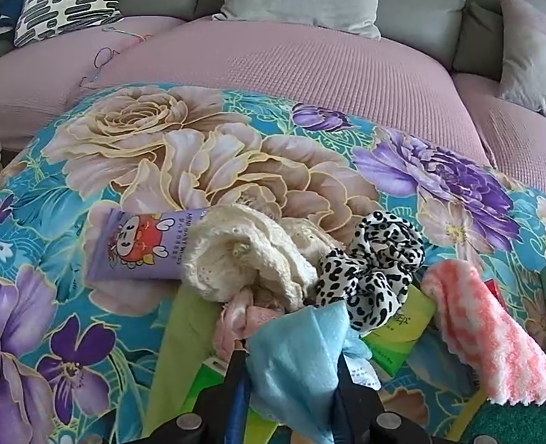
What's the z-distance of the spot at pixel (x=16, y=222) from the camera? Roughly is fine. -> 24 centimetres
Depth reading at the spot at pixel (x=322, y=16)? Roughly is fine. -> 67 centimetres
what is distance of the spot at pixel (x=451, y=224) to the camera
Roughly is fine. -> 29 centimetres
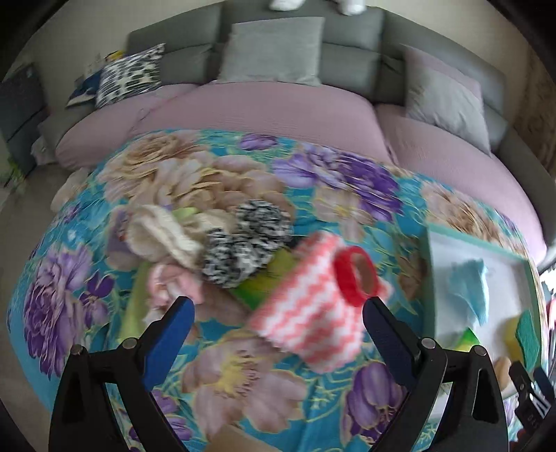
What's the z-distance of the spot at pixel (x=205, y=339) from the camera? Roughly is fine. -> 18 centimetres
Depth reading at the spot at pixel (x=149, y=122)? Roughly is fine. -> 48 centimetres
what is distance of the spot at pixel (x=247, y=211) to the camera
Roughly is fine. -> 19 centimetres
